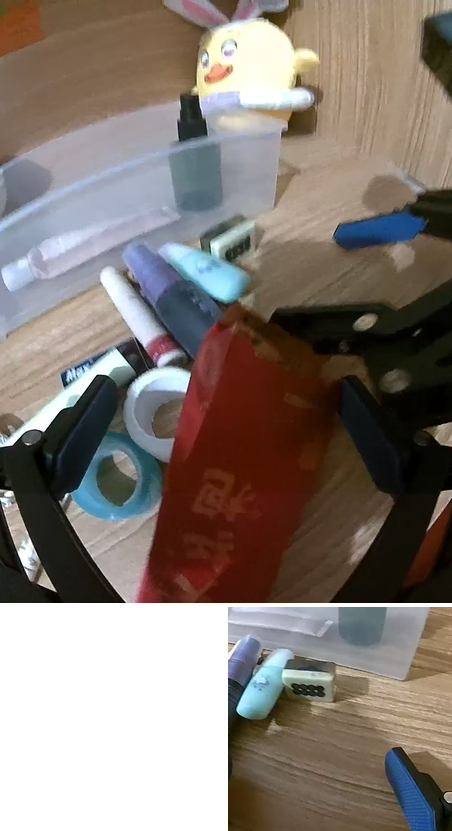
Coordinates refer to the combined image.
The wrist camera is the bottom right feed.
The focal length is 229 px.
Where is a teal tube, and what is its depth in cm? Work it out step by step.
Location: (262, 686)
Edge pixels: (252, 676), (281, 692)
Apparent size = √((281 - 252)² + (692 - 676)²) = 33 px
Physical size ≈ 2.3 cm
Depth = focal length · physical size / apparent size = 229 · 2.3 / 33 = 16.0 cm
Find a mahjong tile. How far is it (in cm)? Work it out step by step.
Location: (309, 685)
Edge pixels: (282, 674), (334, 683)
Apparent size = √((334 - 282)² + (683 - 674)²) = 53 px
Physical size ≈ 3.4 cm
Depth = focal length · physical size / apparent size = 229 · 3.4 / 53 = 14.7 cm
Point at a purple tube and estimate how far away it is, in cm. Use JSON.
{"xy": [230, 689], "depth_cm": 14.3}
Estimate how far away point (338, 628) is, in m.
0.150
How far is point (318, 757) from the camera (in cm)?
13.5
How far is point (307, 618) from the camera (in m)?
0.154
